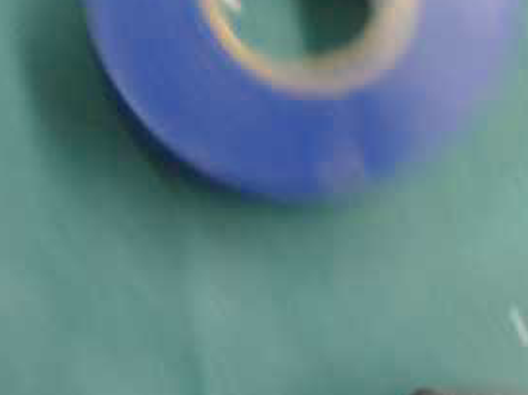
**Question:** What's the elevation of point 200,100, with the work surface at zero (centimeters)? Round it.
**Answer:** 2

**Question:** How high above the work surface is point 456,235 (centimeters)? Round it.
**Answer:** 0

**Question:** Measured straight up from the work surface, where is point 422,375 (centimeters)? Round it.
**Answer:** 0

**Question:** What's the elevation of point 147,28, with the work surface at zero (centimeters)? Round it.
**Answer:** 2

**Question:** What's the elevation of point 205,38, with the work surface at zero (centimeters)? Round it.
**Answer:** 2

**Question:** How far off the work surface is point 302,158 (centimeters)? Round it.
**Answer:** 2

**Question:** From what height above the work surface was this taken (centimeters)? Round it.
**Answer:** 22

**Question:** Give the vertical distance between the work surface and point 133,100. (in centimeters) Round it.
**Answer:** 2

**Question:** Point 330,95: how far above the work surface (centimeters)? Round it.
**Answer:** 2

